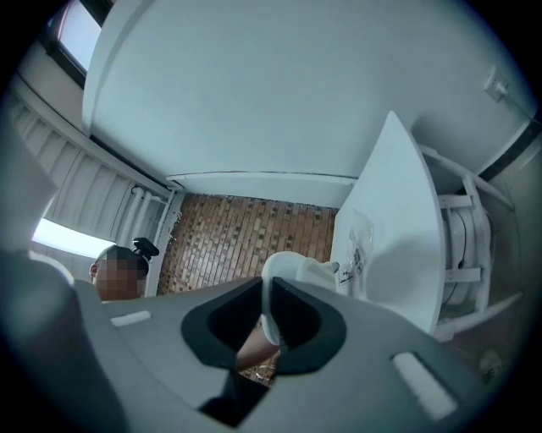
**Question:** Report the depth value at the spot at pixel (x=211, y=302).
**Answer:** about 58 millimetres

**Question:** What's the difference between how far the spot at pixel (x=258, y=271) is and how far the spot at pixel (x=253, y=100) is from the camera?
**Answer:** about 632 millimetres

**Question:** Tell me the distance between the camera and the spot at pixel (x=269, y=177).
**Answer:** about 751 millimetres

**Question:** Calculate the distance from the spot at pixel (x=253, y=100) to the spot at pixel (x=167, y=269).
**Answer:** about 1779 millimetres

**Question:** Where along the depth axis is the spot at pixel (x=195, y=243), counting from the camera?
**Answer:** about 1218 millimetres

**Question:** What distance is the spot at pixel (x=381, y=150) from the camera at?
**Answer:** about 271 millimetres

